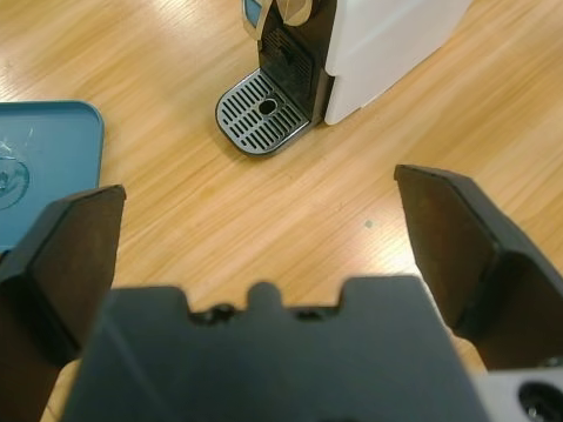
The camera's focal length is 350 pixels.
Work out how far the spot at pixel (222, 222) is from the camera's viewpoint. About 35.8 cm.
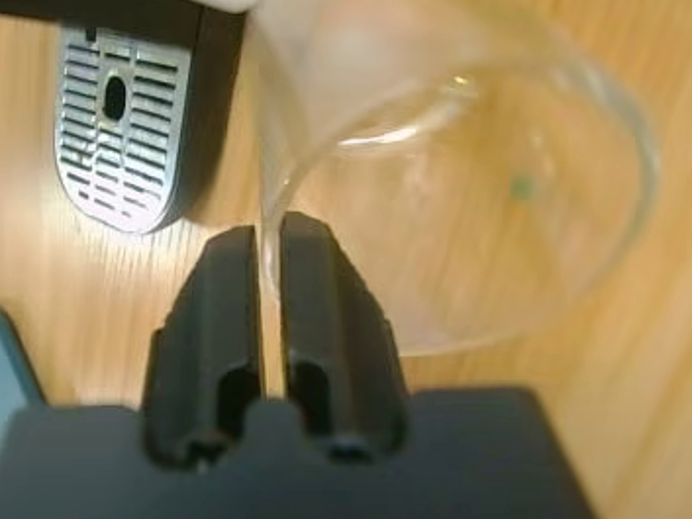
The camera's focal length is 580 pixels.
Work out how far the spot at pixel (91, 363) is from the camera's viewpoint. About 29.9 cm.
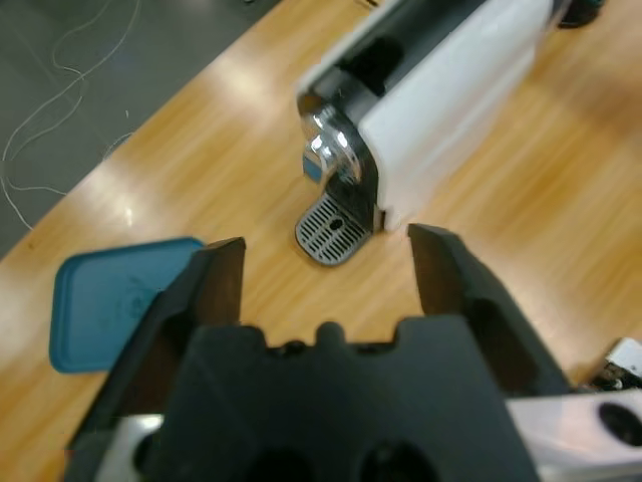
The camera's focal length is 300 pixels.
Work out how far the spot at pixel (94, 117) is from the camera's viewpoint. About 149.6 cm.
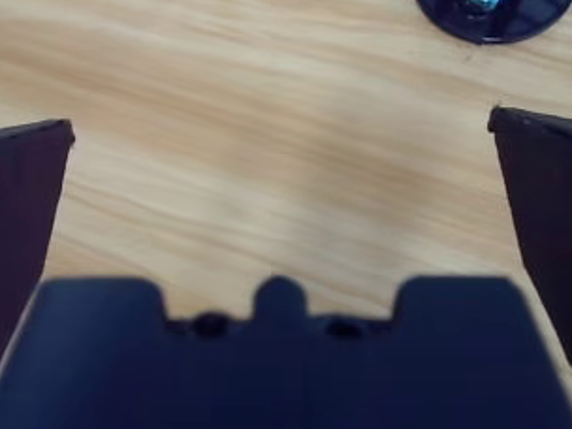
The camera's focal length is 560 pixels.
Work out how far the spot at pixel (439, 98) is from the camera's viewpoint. About 37.0 cm.
